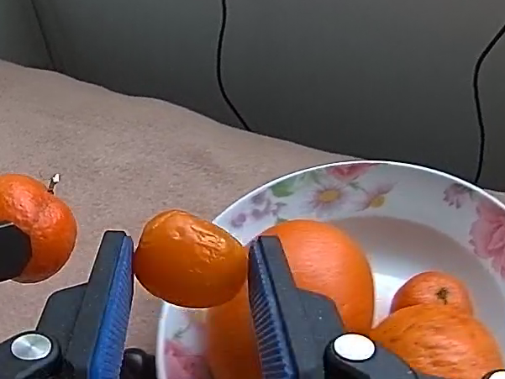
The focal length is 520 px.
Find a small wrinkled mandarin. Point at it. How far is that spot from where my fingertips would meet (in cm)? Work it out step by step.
Where the fingertips would meet: at (189, 260), depth ~ 12.9 cm
Small wrinkled mandarin: at (190, 257), depth ~ 11.8 cm
Ahead = object depth - fingertip depth = 11.8 - 12.9 = -1.1 cm
Right of the fingertips ~ 0.0 cm
Down from the fingertips ~ -0.4 cm
Total distance = sqrt(ahead**2 + right**2 + down**2) = sqrt((-1.1)**2 + 0.0**2 + (-0.4)**2) = 1.2 cm
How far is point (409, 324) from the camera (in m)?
0.133
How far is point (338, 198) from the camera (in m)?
0.245
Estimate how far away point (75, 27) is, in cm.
57.9
